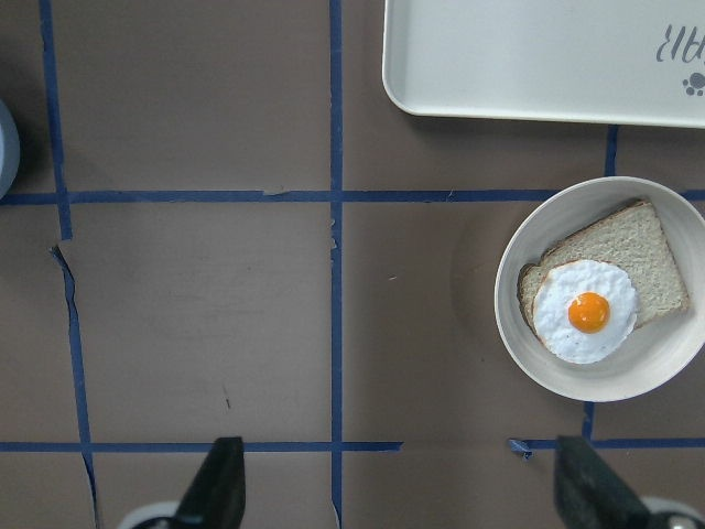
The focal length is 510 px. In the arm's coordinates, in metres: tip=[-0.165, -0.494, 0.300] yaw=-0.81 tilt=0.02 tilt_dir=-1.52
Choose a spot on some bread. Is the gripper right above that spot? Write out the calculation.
Bread: pixel (628, 239)
Spot straight below the gripper: (365, 286)
Error right in the picture ≈ 0.227 m
Error up in the picture ≈ 0.040 m
Picture right, in the arm's axes = (cos(yaw), sin(yaw)) = (cos(-0.81), sin(-0.81)) = (0.689, -0.724)
Picture up, in the arm's axes = (-sin(yaw), cos(yaw)) = (0.724, 0.689)
Move = error right × picture right + error up × picture up = 0.227 × (0.689, -0.724) + 0.040 × (0.724, 0.689) = (0.185, -0.137) m
Goal = tip + move = (-0.165, -0.494) + (0.185, -0.137) = (0.020, -0.631) m
Distance to move = √(0.185² + (-0.137)²) = 0.230 m
Lined up (within 0.02 m)? 0.230 ≥ 0.02, so no
